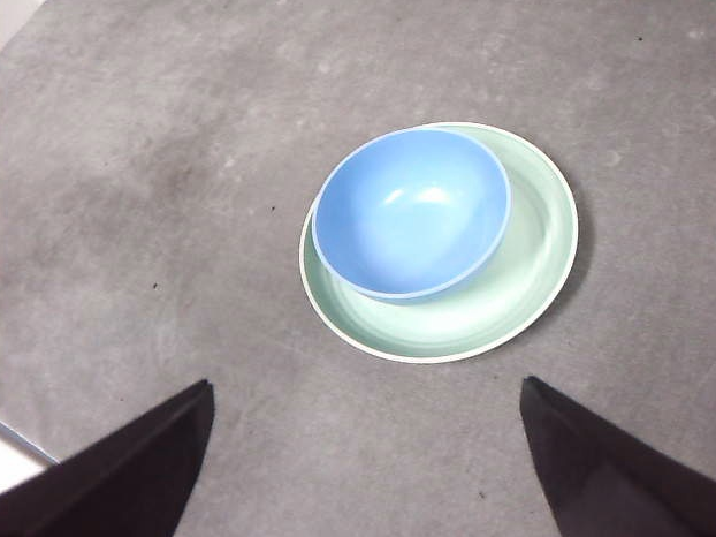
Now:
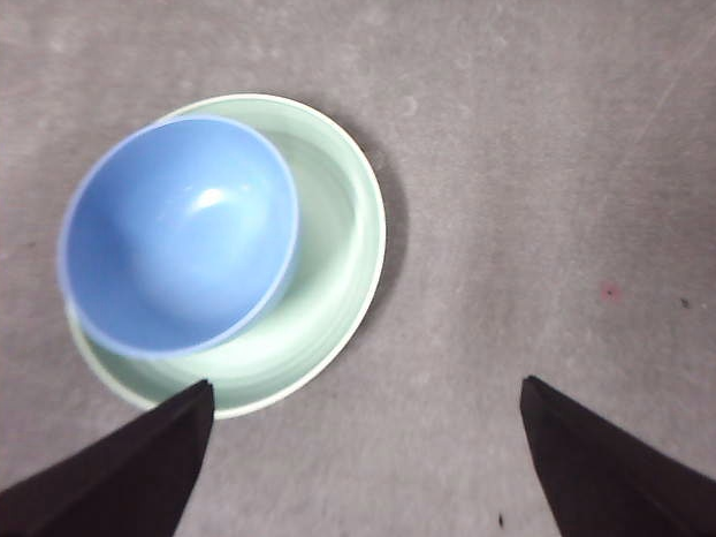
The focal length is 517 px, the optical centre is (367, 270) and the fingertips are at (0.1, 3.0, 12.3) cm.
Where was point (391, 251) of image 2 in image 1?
[572, 272]
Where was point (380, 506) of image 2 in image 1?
[518, 479]
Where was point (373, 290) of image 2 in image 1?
[551, 299]
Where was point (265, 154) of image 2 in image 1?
[491, 166]
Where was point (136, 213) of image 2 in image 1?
[368, 195]
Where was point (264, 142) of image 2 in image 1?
[492, 156]
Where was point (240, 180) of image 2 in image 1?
[459, 185]
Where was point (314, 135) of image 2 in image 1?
[523, 165]
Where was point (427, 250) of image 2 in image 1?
[606, 279]
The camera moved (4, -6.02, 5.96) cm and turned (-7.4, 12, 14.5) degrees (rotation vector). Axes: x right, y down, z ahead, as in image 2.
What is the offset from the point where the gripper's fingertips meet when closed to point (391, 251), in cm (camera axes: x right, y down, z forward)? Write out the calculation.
Same point in image 1: (572, 272)
Lens distortion: small
Without the rotation = (572, 272) rotated by (7.4, -12, -14.5) degrees = (444, 171)
Disparity in y = 171 - 251 = -80 px
Pixels from centre = 171 - 270 = -99 px
Depth = (focal length * move down - pixels from centre * move ahead) / disparity = (517 * (-6.02) - (-99) * 5.96) / (-80) = (-3112.34 - (-590.04)) / (-80) = -2522.3 / (-80) = 31.5 cm
Right of the camera = (x - centre x) * depth / focal length = (391 - 367) * 31.5 / 517 = 1.5 cm
Down from the camera = (y - centre y) * depth / focal length = (251 - 270) * 31.5 / 517 = -1.2 cm
Offset = (right, down, depth) - fingertips = (1.5, -1.2, 31.5) - (0.1, 3.0, 12.3) = (1.4, -4.2, 19.2) cm
Between the fingers? no
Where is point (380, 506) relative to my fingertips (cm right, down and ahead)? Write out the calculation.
Same point in image 1: (518, 479)
Lens distortion: small
Without the rotation = (518, 479) rotated by (7.4, -12, -14.5) degrees = (438, 371)
Disparity in y = 371 - 506 = -135 px
Pixels from centre = 371 - 270 = 101 px
Depth = (focal length * move down - pixels from centre * move ahead) / disparity = (517 * (-6.02) - 101 * 5.96) / (-135) = (-3112.34 - 601.96) / (-135) = -3714.3 / (-135) = 27.5 cm
Right of the camera = (x - centre x) * depth / focal length = (380 - 367) * 27.5 / 517 = 0.7 cm
Down from the camera = (y - centre y) * depth / focal length = (506 - 270) * 27.5 / 517 = 12.6 cm
Offset = (right, down, depth) - fingertips = (0.7, 12.6, 27.5) - (0.1, 3.0, 12.3) = (0.6, 9.6, 15.2) cm
Between the fingers? no
